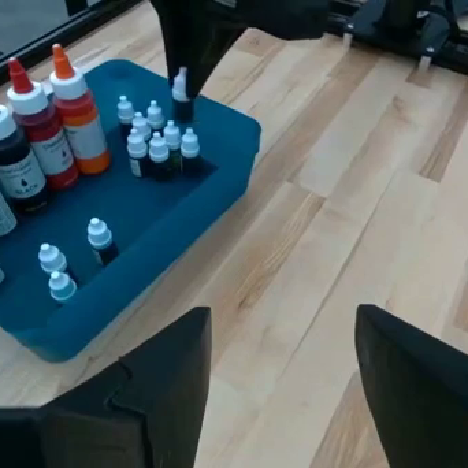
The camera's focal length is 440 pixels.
### Which side edge, right or left, would the orange bottle @ (x=74, y=100) leave the frame through if it took the longest horizontal path out? Return JSON.
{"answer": "right"}

### Cropping away the half of the image without the orange bottle @ (x=74, y=100), which half would be kept, right or left? Return JSON.
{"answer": "left"}

